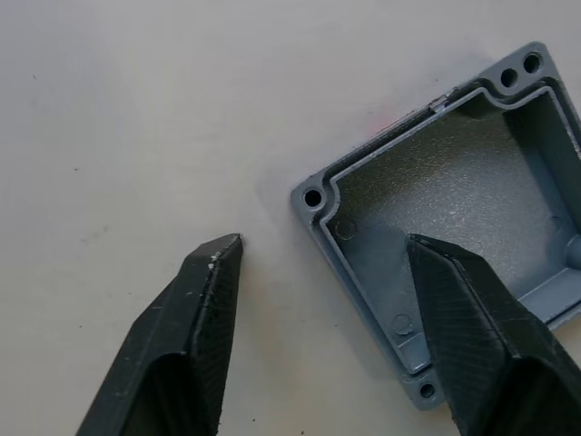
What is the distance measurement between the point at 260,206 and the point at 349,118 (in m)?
0.036

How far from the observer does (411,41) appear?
3.99 inches

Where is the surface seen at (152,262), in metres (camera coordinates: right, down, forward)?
(-0.039, 0.013, 0.101)

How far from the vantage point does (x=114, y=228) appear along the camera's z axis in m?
0.099

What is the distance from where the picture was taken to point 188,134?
0.325 feet

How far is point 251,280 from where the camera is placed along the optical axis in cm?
10.4

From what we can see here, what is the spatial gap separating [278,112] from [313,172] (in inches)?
0.78

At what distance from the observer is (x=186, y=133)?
0.325 ft

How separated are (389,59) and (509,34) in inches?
1.39

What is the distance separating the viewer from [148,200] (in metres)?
0.100

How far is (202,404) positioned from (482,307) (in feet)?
0.174

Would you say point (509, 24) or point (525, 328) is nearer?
point (525, 328)

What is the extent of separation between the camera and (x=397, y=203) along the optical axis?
9.7 cm

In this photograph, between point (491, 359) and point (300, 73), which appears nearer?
point (491, 359)

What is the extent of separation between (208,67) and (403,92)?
0.056 meters

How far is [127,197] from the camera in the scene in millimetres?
99

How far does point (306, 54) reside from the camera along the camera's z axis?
0.100 metres

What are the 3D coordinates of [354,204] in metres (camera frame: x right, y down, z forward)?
(0.017, -0.003, 0.094)

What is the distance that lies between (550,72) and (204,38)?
9.0cm

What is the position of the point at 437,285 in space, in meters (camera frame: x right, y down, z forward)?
(0.032, 0.015, 0.079)
